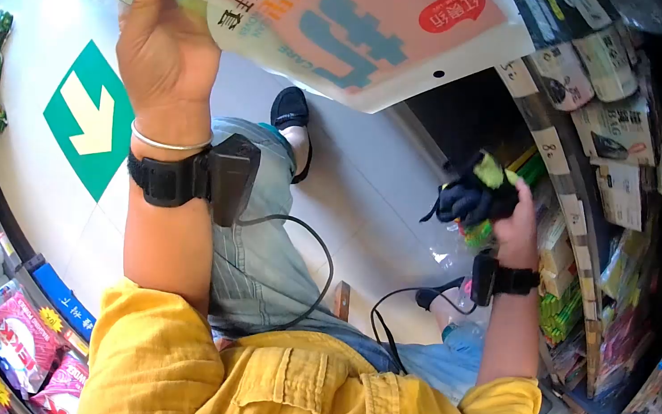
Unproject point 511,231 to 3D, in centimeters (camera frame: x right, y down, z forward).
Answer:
(25.4, 3.5, 32.7)

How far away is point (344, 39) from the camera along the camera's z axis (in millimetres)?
153

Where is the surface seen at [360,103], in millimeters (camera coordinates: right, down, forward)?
(25, -93, 232)

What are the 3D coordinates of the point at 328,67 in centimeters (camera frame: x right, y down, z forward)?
(-0.3, -9.9, 17.8)

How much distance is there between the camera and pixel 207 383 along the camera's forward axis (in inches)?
6.23

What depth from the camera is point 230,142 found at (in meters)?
0.178

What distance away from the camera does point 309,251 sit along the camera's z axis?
68.6cm

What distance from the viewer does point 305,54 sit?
0.166 meters

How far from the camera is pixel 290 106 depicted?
22.97 inches

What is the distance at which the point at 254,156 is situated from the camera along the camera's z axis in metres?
0.180

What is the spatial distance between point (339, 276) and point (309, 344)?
17.96 inches

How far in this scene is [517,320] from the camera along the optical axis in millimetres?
275

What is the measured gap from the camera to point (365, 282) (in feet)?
2.473
